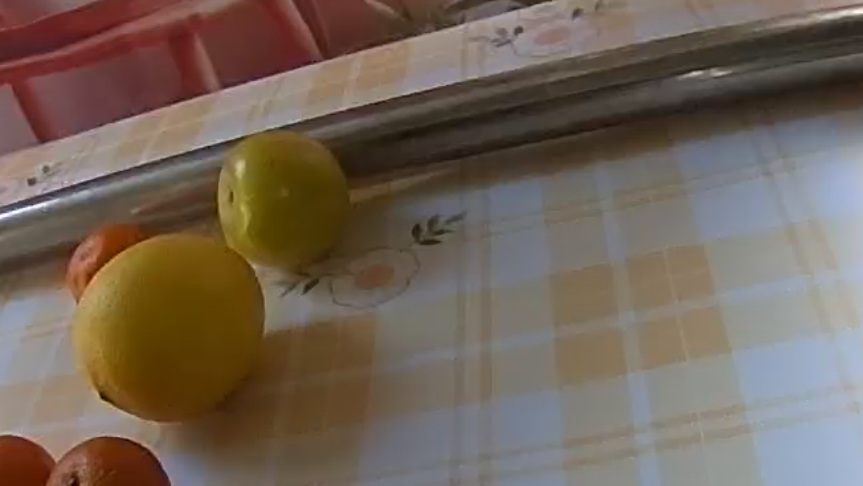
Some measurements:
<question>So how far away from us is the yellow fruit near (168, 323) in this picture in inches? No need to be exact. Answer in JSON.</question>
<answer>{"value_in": 11}</answer>
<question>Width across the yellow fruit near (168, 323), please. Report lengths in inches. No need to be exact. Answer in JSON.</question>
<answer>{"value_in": 2}</answer>
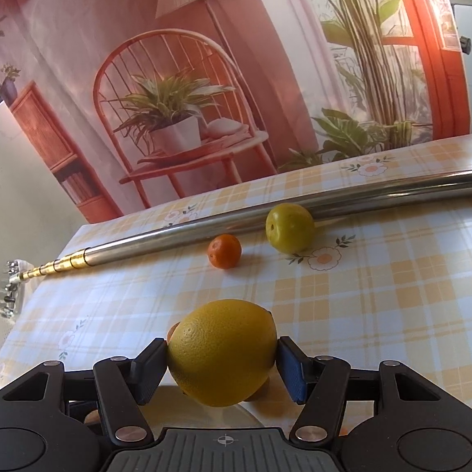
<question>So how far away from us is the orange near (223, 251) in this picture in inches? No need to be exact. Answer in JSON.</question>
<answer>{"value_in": 12}</answer>
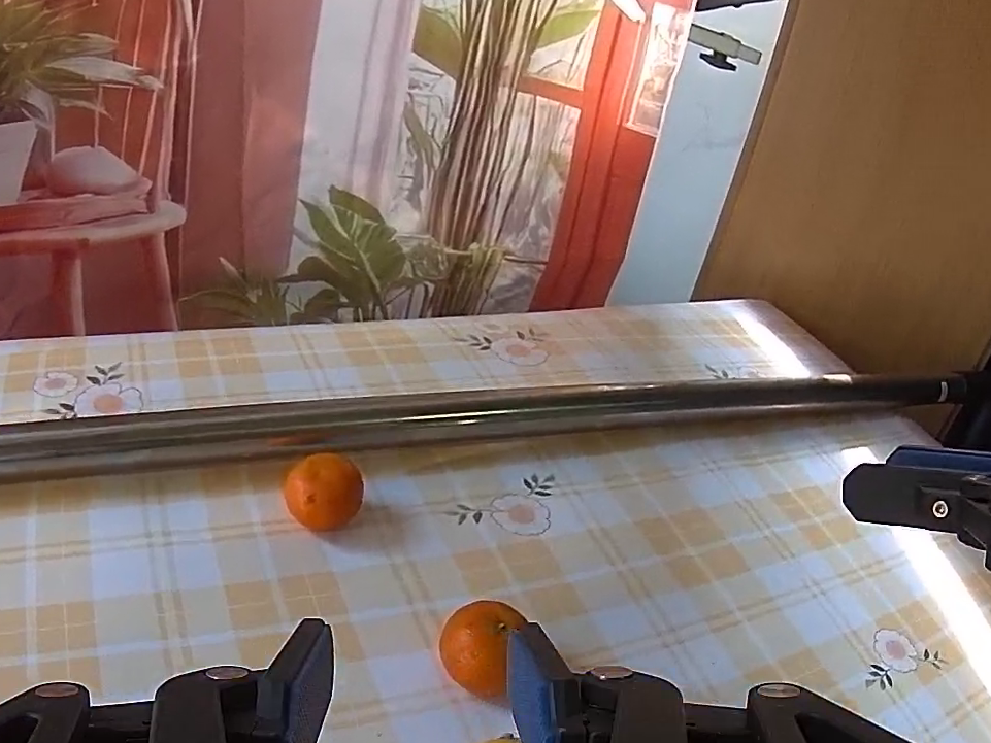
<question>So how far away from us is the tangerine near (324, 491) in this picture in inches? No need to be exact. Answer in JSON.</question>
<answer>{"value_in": 13}</answer>
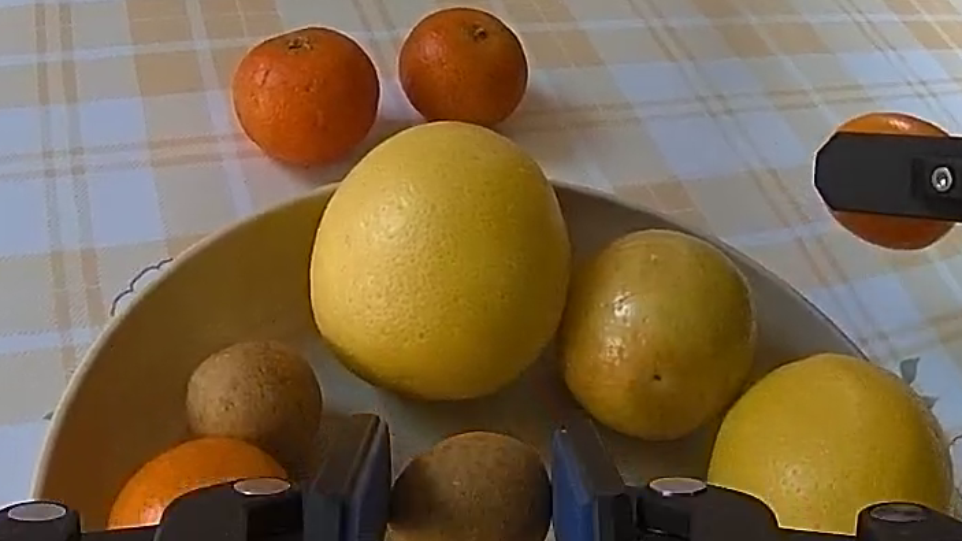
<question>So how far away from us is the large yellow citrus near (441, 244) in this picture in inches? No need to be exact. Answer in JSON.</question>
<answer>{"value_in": 8}</answer>
